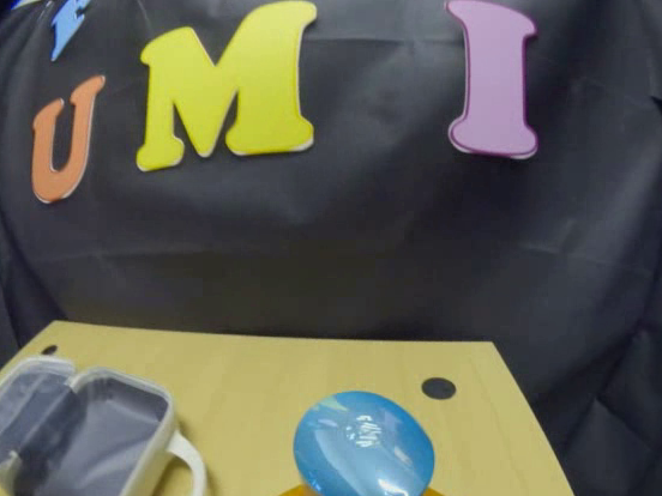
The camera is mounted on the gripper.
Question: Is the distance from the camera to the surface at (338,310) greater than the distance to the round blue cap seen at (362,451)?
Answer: Yes.

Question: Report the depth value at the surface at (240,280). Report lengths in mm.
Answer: 735 mm.

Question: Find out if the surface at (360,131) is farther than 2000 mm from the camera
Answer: No.

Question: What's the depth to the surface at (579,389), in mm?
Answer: 807 mm.

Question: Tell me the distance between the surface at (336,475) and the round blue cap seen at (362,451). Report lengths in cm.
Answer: 0.9 cm.

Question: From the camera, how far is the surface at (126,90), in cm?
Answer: 64.8 cm.

